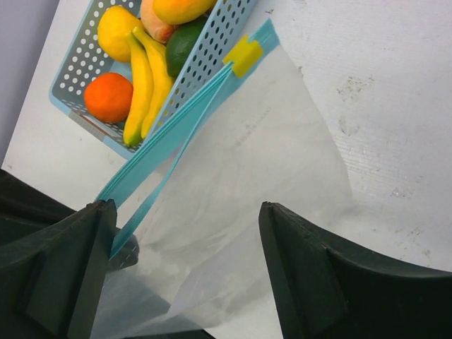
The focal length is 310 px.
Imagine wiping the image blank with a sideways stroke beginning at the right border. Does the basket at (87, 63) vanish ahead of the centre point? Answer: no
Suppose a hand presses on the camera-view right side of the orange at (108, 92) and shoves it sideways; will the orange at (108, 92) go toward the gripper or away from the gripper? Answer: away from the gripper
Sorting detections by x descending, would the orange at (108, 92) come after or before an object sitting exactly at the image centre? Answer: after
